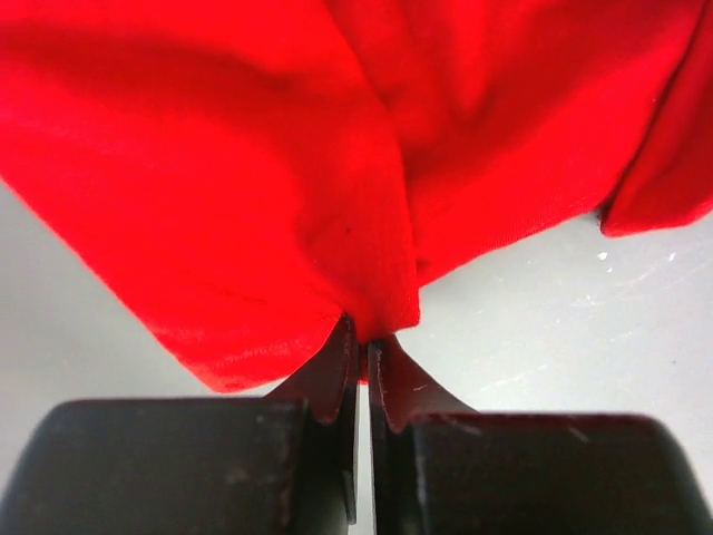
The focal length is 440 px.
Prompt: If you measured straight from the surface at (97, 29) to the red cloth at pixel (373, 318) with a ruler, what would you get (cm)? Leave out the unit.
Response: 10.3

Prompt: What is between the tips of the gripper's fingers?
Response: Part of a red cloth

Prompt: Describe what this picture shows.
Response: A dark two-fingered gripper reaches in from the bottom and meets the edge of a folded red cloth over a pale grey surface.

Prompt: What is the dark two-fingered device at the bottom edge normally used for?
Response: Gripping and picking up objects

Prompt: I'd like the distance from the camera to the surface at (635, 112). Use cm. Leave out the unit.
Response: 10.5

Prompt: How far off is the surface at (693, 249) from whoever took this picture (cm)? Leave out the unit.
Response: 13.4

